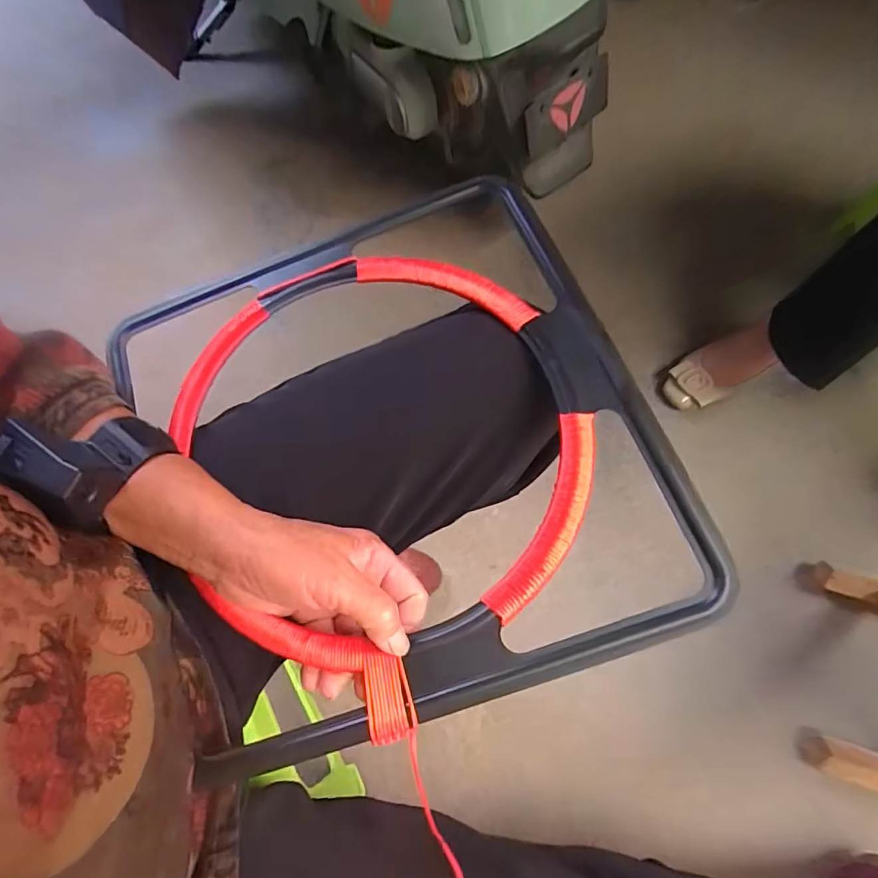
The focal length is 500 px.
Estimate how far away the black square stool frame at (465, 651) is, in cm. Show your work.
Opposite edges: (198, 765), (735, 574)
True span ≈ 37.0 cm
Apparent span = √((735 − 198)² + (765 − 574)²) = 570 px
Distance = focal length × true span ÷ apparent span = 500 × 37.0 ÷ 570 = 32.5 cm
